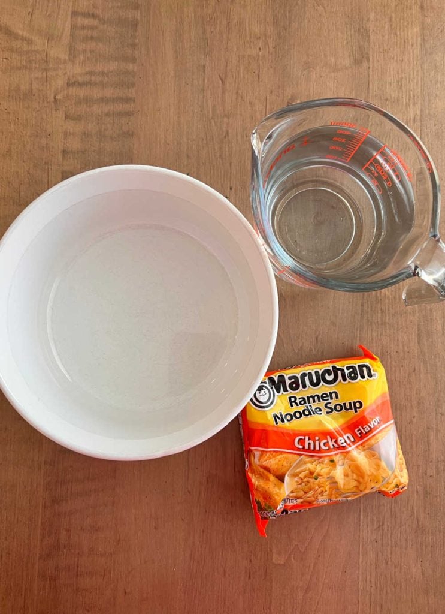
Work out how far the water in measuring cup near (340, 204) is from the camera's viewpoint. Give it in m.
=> Its depth is about 0.528m.
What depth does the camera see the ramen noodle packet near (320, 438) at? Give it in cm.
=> Somewhere near 53.0cm.
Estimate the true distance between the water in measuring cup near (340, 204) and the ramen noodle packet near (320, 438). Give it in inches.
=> Somewhere around 6.9in.
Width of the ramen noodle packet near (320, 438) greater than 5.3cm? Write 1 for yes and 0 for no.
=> 1
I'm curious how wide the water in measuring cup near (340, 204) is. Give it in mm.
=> 108mm wide.
